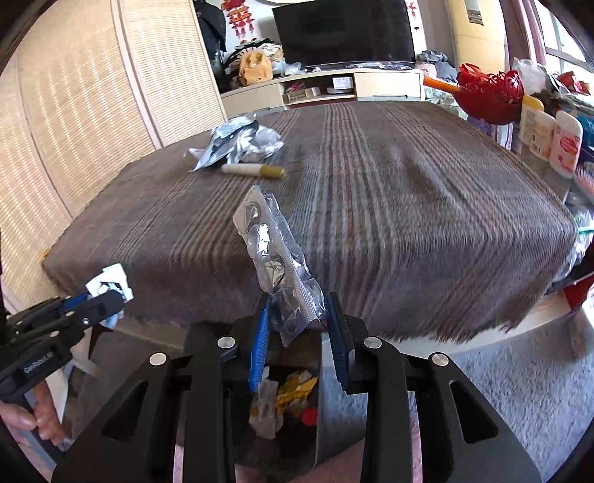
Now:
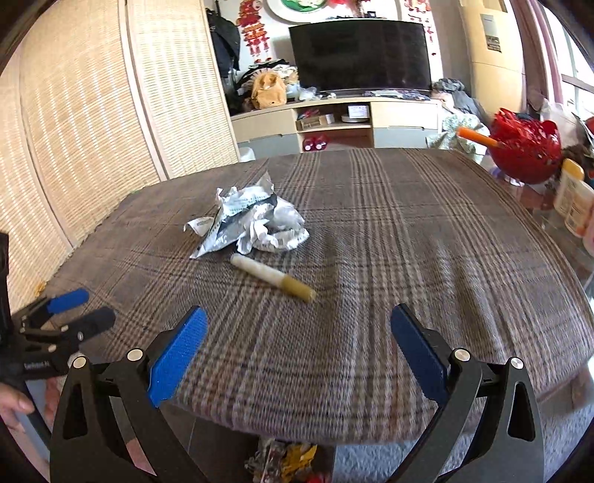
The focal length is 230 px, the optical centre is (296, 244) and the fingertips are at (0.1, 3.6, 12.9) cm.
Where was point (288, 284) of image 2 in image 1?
[265, 170]
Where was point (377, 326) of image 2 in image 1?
[335, 185]
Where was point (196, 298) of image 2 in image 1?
[192, 197]
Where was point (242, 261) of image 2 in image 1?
[230, 166]
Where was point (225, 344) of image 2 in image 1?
[213, 213]
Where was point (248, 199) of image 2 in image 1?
[236, 125]
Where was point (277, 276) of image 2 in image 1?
[257, 168]
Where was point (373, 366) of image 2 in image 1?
[331, 205]
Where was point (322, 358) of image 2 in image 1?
[289, 204]
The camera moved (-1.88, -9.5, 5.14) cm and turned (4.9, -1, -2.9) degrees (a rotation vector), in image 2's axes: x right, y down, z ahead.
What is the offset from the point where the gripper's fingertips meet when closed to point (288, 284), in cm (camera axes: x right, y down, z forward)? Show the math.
Same point in image 1: (265, 170)
Lens distortion: small
With the camera's turn undone = (265, 170) rotated by (-4.9, 1, 2.9) degrees = (273, 190)
Disparity in y = 190 − 284 = -94 px
Pixels from centre = 190 − 244 = -54 px
Depth = (focal length × move down − pixels from centre × move ahead) / disparity = (230 × (-9.5) − (-54) × 5.14) / (-94) = (-2185 − (-277.56)) / (-94) = -1907.44 / (-94) = 20.3 cm
Right of the camera = (x − centre x) × depth / focal length = (288 − 296) × 20.3 / 230 = -0.7 cm
Down from the camera = (y − centre y) × depth / focal length = (284 − 244) × 20.3 / 230 = 3.5 cm
Offset = (right, down, depth) − fingertips = (-0.7, 3.5, 20.3) − (0.1, 3.6, 12.9) = (-0.8, -0.1, 7.4) cm
Between the fingers? no
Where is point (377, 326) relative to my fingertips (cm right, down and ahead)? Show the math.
Same point in image 1: (335, 185)
Lens distortion: too large to triangulate
Estimated depth ≈ 15.4 cm
Right of the camera ≈ 6.0 cm
Down from the camera ≈ 6.0 cm
Offset = (right, down, depth) − fingertips = (6.0, 6.0, 15.4) − (0.1, 3.6, 12.9) = (5.9, 2.4, 2.5) cm
Between the fingers? no
